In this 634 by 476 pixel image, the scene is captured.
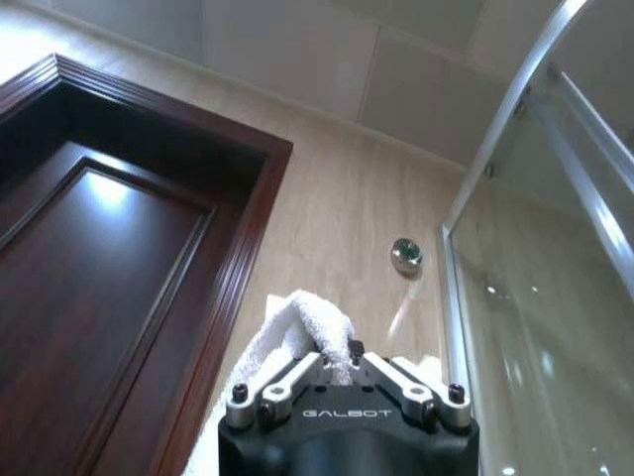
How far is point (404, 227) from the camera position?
1.056 m

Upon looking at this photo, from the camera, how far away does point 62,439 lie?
63.6 cm

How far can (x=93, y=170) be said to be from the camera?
3.396 ft

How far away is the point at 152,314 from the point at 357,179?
71.2 centimetres

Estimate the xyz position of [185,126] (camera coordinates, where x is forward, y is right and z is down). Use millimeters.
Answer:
(1077, -449, -290)

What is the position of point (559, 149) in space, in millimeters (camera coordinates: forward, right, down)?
(614, 459, -133)

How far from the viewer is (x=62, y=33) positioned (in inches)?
48.13

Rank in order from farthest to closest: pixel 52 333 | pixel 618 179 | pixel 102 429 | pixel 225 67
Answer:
pixel 225 67
pixel 52 333
pixel 102 429
pixel 618 179

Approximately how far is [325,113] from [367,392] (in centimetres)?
122.9

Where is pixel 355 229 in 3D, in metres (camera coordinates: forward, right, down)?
(1.000, 0.109, -0.029)

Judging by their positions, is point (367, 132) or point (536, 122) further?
point (367, 132)

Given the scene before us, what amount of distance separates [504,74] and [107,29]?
4.953 ft

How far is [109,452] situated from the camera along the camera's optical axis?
640mm

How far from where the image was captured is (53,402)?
666 millimetres

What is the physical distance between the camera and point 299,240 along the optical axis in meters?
0.924

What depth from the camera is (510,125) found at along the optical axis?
0.827m

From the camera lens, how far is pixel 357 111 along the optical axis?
1279mm

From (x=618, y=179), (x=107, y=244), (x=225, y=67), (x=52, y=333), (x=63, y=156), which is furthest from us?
(x=225, y=67)

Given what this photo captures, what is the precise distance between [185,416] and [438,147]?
113.4 centimetres

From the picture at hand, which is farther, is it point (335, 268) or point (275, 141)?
point (275, 141)

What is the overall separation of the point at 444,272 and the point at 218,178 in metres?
0.784

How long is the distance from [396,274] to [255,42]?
0.836m

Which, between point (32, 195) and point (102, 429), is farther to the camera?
point (32, 195)
